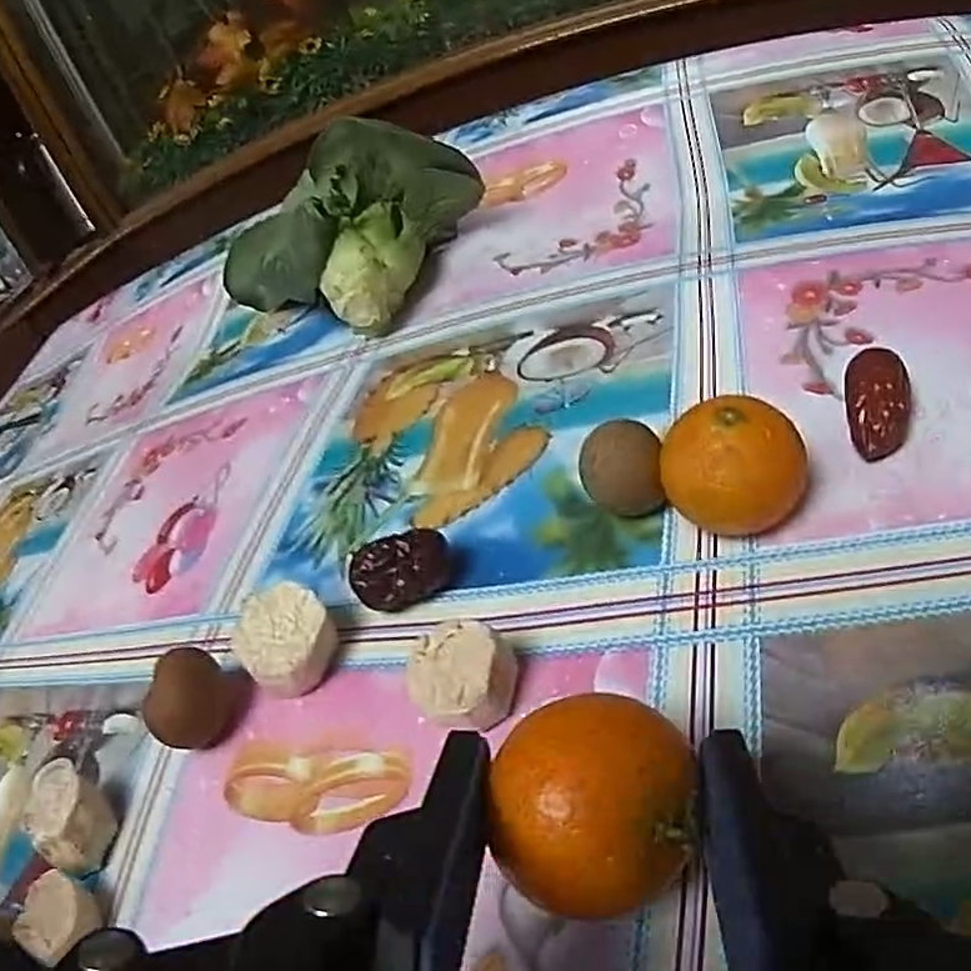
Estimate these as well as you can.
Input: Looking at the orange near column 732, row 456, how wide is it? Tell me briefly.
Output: Around 3.1 centimeters, I'd say.
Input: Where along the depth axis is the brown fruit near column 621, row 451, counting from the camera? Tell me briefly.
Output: It's about 17.3 centimeters away.
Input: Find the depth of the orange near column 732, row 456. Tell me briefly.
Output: About 15.4 centimeters.
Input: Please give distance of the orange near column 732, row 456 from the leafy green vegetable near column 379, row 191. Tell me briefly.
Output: About 23.0 centimeters, straight-line.
